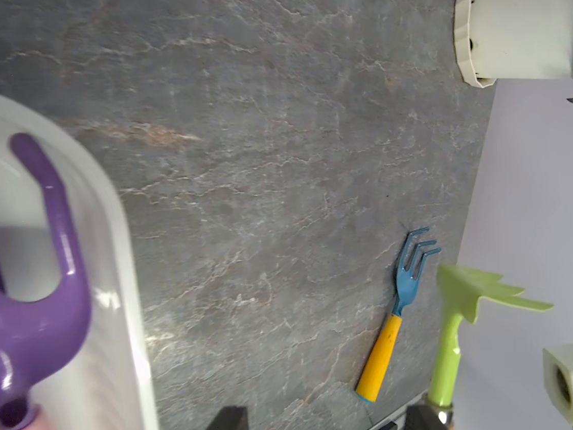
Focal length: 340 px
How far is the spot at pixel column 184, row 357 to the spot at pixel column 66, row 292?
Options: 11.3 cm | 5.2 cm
11.3 cm
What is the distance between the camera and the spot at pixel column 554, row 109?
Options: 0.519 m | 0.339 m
0.519 m
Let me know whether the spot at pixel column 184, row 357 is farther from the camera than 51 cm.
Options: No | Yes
No
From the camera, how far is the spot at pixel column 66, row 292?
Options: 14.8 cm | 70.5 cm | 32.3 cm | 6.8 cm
14.8 cm
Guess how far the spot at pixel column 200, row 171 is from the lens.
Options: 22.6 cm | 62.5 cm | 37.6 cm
22.6 cm
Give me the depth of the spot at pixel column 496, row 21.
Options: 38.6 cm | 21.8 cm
38.6 cm
